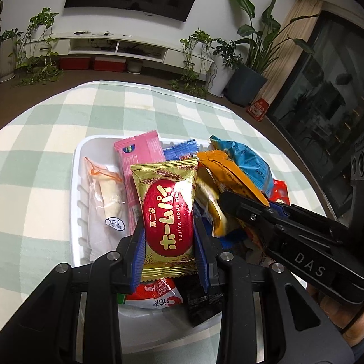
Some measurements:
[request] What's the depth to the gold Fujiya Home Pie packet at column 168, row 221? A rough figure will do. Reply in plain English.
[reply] Seen from the camera, the gold Fujiya Home Pie packet at column 168, row 221 lies at a depth of 11 centimetres.
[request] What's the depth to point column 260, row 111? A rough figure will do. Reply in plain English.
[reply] Seen from the camera, point column 260, row 111 lies at a depth of 209 centimetres.
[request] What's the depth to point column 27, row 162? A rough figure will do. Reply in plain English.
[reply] Seen from the camera, point column 27, row 162 lies at a depth of 15 centimetres.
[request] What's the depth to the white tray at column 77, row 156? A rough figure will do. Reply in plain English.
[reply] Seen from the camera, the white tray at column 77, row 156 lies at a depth of 15 centimetres.
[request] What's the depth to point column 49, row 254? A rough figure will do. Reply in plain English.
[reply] Seen from the camera, point column 49, row 254 lies at a depth of 11 centimetres.
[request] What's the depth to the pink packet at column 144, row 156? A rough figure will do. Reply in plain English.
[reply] Seen from the camera, the pink packet at column 144, row 156 lies at a depth of 17 centimetres.
